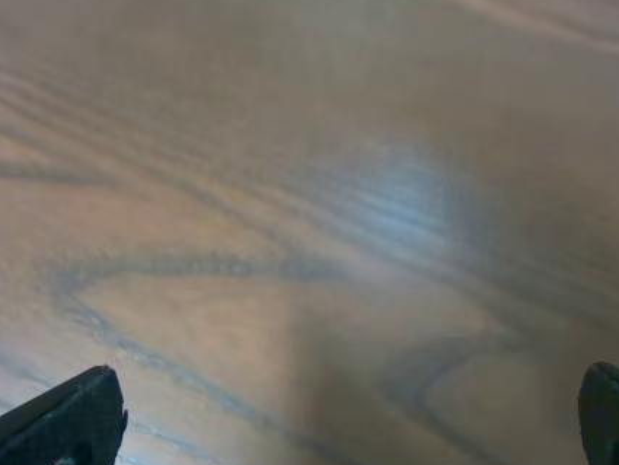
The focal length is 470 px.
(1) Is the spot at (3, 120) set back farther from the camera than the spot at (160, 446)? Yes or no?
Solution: yes
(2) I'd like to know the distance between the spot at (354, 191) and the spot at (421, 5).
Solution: 13.4 centimetres
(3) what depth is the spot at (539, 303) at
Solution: 19.2 centimetres
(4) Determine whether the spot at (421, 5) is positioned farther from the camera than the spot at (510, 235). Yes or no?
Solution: yes
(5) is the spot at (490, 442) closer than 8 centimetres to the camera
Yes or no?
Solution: no
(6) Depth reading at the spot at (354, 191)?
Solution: 21.3 centimetres
